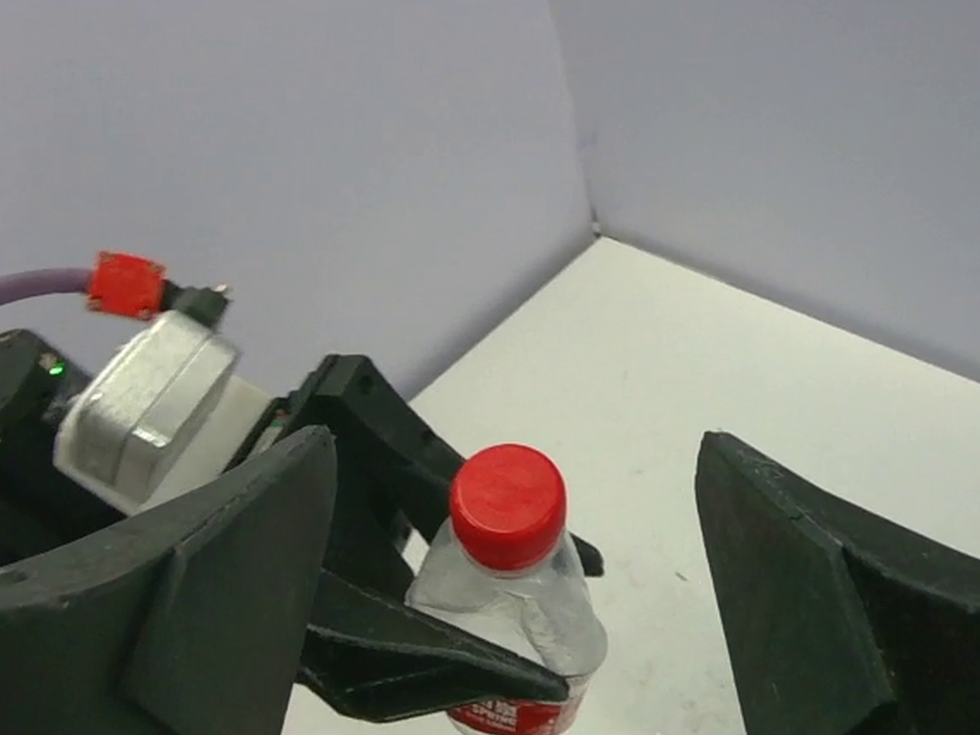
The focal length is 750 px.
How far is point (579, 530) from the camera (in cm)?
72.9
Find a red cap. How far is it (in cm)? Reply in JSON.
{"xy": [509, 497], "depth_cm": 20.2}
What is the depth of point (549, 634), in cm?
24.2
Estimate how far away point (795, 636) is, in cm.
9.3
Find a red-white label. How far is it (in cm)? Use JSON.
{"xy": [514, 720], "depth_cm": 27.4}
